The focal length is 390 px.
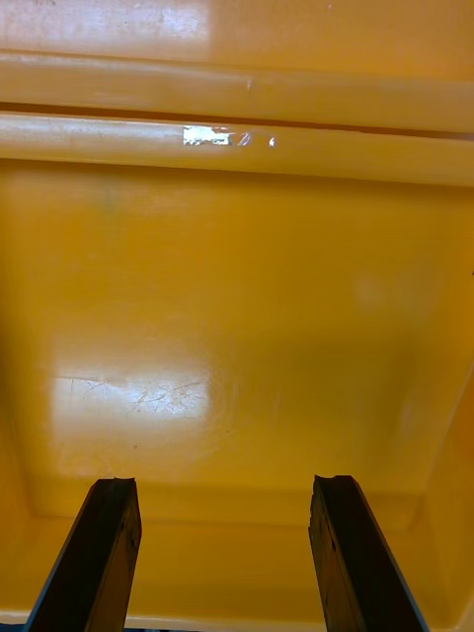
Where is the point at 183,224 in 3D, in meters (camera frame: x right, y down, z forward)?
(-0.024, -0.044, 0.207)

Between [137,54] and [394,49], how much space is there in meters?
0.12

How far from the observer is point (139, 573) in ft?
0.89

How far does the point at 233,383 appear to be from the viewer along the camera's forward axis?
0.25 metres

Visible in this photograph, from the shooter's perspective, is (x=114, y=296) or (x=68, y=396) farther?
(x=68, y=396)

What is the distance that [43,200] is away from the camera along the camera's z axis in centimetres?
20.3

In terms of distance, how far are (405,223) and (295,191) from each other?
0.06 m

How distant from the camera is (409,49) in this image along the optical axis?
0.569 feet

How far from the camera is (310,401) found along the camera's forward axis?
25.4 centimetres

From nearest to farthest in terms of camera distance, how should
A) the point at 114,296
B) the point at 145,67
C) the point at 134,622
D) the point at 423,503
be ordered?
the point at 145,67 → the point at 114,296 → the point at 134,622 → the point at 423,503

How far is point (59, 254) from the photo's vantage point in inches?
8.44

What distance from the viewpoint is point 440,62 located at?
17.6 centimetres

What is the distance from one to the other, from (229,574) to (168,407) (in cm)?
13.3

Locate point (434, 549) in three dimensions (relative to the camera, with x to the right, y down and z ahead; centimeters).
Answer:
(14.9, 17.6, 27.7)

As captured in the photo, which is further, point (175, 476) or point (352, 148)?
point (175, 476)

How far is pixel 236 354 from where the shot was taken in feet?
0.79

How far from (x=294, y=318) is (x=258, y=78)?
0.447 feet

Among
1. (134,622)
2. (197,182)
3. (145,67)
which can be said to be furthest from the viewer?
(134,622)

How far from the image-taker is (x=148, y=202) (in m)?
0.20

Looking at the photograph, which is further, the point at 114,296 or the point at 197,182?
the point at 114,296

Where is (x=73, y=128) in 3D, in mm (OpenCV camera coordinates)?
(-52, -60, 130)

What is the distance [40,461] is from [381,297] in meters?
0.26
